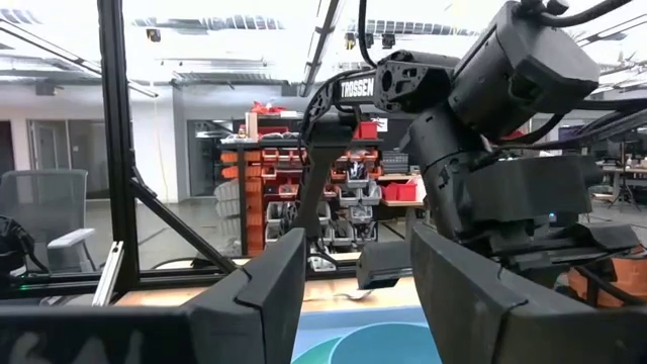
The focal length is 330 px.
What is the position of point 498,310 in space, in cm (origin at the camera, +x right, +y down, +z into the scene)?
(3.2, 2.3, 6.0)

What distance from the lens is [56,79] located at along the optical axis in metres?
4.826

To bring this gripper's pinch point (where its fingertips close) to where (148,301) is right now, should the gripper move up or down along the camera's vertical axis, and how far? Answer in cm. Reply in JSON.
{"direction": "down", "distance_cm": 21.1}

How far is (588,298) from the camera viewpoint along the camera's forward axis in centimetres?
223.5

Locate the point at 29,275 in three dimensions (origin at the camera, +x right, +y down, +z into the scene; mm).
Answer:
(-640, 197, 701)

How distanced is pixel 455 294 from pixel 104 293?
2.339ft

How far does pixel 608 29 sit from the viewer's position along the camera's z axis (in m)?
3.954

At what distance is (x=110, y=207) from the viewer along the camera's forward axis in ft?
2.172

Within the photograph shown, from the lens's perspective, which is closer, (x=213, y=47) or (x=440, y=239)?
(x=440, y=239)

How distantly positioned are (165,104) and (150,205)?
16.793 ft

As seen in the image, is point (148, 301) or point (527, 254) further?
point (148, 301)

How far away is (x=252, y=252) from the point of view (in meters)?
2.703

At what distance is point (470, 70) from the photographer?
214 millimetres

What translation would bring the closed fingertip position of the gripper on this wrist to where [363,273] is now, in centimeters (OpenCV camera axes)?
(1.4, 3.8, 9.9)

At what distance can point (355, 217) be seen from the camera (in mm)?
2471

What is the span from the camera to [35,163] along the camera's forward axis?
4790 millimetres

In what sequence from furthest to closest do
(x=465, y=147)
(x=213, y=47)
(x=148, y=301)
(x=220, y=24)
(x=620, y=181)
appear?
(x=620, y=181) > (x=213, y=47) > (x=220, y=24) > (x=148, y=301) > (x=465, y=147)

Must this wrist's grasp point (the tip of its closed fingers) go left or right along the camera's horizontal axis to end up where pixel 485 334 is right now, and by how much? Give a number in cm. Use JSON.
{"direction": "right", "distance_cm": 2.2}

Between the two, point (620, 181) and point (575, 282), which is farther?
point (620, 181)

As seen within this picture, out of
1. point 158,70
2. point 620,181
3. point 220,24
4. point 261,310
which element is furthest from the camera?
point 620,181

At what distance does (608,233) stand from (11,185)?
2.723 m

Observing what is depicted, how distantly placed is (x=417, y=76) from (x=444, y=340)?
0.702 ft

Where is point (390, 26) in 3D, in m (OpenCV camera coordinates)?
(0.786, -1.898, 3.915)

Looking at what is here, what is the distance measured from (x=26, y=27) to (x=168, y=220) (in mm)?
4592

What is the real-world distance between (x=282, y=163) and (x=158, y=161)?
3467mm

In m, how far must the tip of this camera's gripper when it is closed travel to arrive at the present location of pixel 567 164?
0.142

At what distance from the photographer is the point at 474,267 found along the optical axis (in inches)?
2.95
